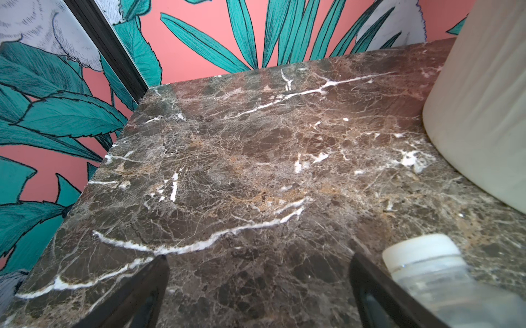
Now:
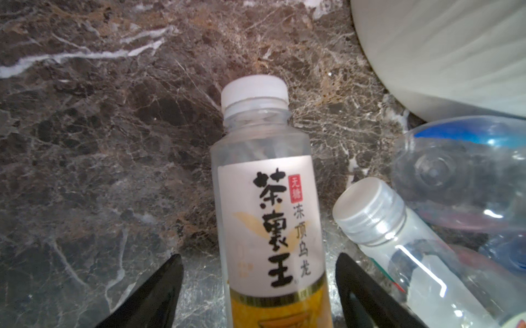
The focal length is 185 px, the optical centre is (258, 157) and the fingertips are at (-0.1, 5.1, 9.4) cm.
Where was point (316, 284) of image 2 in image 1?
out of view
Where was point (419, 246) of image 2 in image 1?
out of view
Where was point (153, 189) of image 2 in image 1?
out of view
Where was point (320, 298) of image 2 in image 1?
out of view
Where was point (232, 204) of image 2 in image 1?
out of view
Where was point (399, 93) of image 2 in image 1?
out of view
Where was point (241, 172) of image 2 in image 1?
out of view
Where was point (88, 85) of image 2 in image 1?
[254, 250]
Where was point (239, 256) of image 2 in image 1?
out of view
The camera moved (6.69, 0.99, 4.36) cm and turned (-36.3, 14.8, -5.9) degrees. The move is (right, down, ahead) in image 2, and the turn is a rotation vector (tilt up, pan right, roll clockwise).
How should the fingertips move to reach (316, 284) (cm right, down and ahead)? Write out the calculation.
Same point in image 1: out of view, so can't triangulate
Depth ≈ 8.5 cm
Right of the camera ≈ 2.7 cm
Down from the camera ≈ 5.5 cm
Offset = (right, down, depth) - fingertips = (2.7, 5.5, 8.5) - (-0.1, 5.1, 9.4) = (2.8, 0.4, -0.9) cm
Would the fingertips close on that exact spot? maybe
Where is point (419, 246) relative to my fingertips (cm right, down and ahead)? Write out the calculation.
Same point in image 1: out of view, so can't triangulate
Depth ≈ 10.8 cm
Right of the camera ≈ 9.4 cm
Down from the camera ≈ 4.9 cm
Offset = (right, down, depth) - fingertips = (9.4, 4.9, 10.8) - (-0.1, 5.1, 9.4) = (9.5, -0.2, 1.4) cm
Would the fingertips close on that exact spot? no
